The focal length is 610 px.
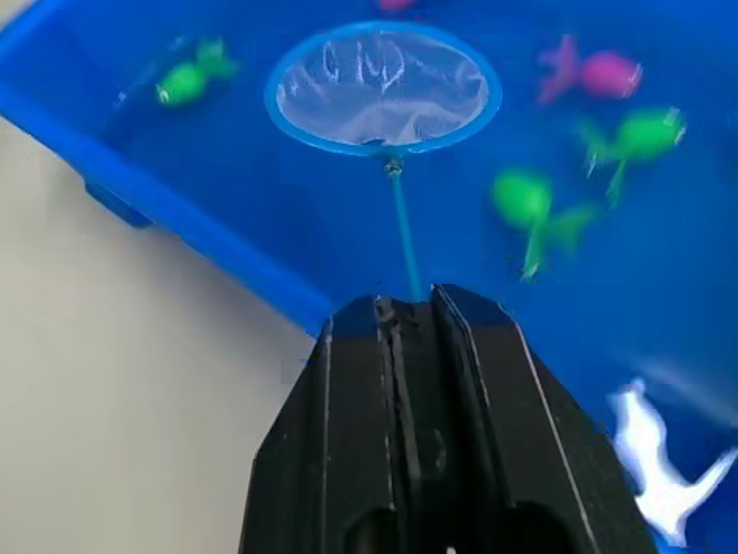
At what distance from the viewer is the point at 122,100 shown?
0.275 metres

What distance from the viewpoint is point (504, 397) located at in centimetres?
6.4

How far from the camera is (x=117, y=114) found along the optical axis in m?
0.277

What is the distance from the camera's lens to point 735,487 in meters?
0.173

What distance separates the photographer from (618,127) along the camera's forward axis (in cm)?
22.3

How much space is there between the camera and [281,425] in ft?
0.216

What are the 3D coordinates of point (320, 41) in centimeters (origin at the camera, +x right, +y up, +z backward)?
(-1.6, 8.0, -20.6)

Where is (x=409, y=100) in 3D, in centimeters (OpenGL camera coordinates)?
(1.3, 5.8, -20.1)

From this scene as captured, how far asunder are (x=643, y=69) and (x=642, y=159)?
0.042 m

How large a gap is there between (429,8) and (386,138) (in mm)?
107

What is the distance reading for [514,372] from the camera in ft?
0.218

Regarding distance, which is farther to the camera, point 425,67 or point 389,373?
point 425,67

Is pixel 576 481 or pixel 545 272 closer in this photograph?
pixel 576 481

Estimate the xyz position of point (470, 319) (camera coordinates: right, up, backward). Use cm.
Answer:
(1.2, -0.5, -7.4)

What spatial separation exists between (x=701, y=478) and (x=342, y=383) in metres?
0.163

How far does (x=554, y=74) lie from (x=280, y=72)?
11.0 cm

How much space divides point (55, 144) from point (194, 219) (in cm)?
6.0

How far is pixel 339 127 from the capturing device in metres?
0.199

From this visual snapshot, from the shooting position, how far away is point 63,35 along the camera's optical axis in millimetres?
240

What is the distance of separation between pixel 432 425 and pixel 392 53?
0.166 metres
